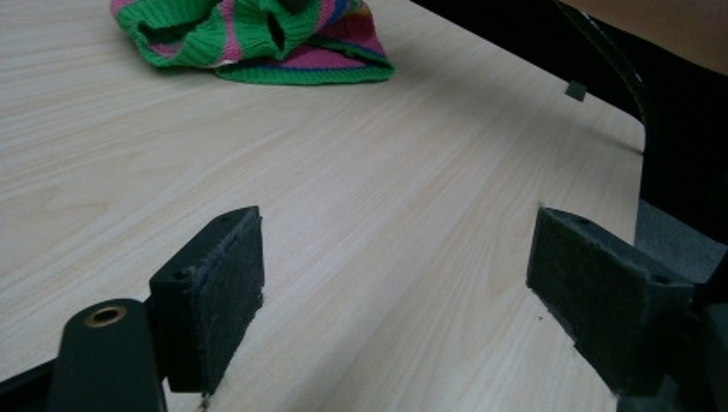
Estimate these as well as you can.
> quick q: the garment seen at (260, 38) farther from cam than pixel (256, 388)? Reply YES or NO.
YES
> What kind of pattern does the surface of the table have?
Light wood grain
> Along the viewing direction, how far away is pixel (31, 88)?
20.6 centimeters
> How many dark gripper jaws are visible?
Two
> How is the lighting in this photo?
The lighting is rather dim, and the dark areas show little detail.
